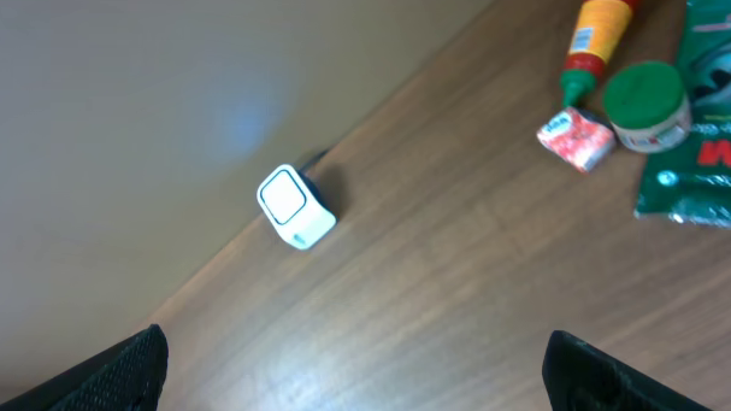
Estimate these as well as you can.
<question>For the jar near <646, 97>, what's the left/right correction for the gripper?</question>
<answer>Around 11.5 in to the right.</answer>
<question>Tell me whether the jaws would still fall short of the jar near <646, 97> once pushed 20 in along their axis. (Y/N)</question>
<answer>N.</answer>
